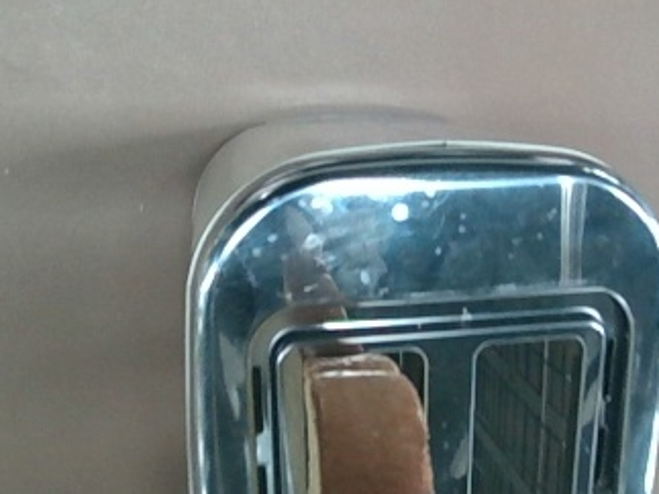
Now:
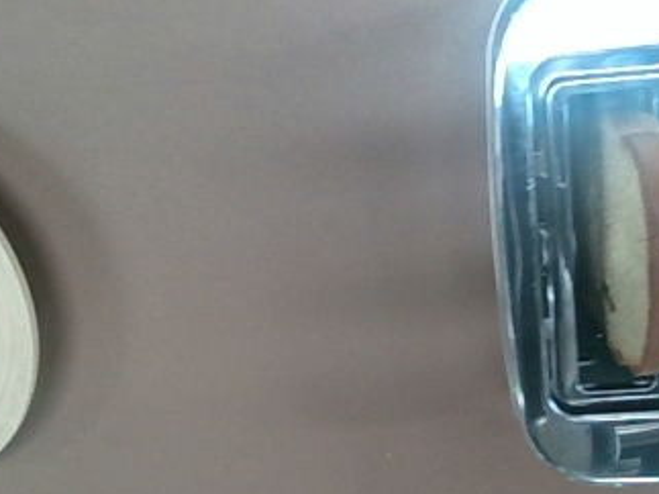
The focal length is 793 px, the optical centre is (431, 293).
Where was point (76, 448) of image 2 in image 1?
out of view
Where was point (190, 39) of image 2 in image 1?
out of view
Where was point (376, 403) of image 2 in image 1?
out of view
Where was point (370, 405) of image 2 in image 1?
out of view
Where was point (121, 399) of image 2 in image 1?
out of view
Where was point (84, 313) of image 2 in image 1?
out of view
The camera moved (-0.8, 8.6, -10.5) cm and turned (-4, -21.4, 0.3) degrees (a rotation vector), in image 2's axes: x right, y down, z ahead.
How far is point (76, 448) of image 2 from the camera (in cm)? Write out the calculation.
In image 1: out of view, so can't triangulate
Depth ≈ 62.6 cm
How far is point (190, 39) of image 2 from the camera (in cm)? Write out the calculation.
In image 1: out of view, so can't triangulate
Depth ≈ 51.4 cm
